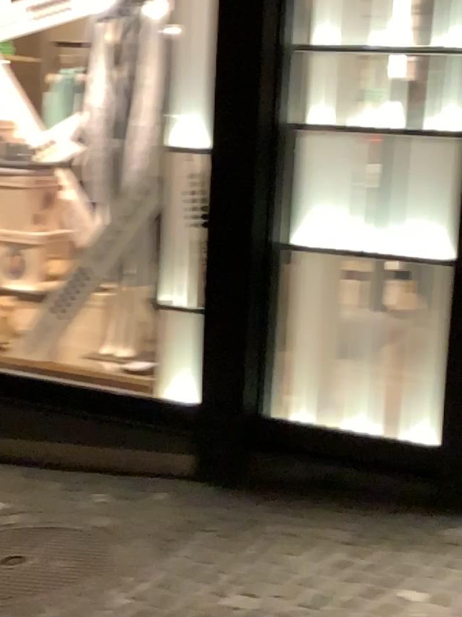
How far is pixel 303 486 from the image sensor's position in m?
4.42

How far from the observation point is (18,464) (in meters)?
4.94

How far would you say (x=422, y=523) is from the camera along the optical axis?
4.04 m

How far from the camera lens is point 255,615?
338cm

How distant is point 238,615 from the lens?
338 cm

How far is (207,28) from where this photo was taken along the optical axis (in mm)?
4386
